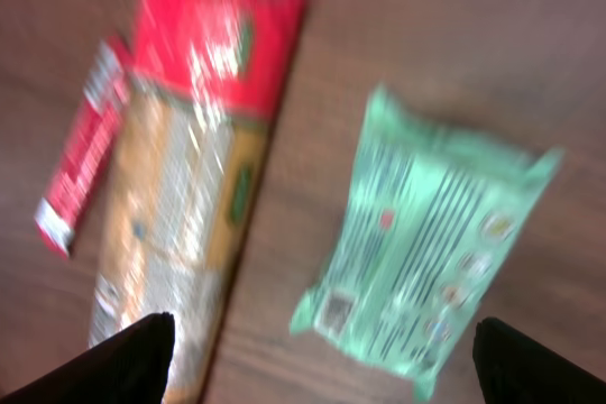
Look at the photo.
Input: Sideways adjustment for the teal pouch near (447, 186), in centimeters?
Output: Measured sideways from the fingers, the position of the teal pouch near (447, 186) is 4.8 centimeters to the right.
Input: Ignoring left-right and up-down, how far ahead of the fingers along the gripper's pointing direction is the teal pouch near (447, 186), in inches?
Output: In the pointing direction, the distance still to close between the jaws and the teal pouch near (447, 186) is 2.5 inches.
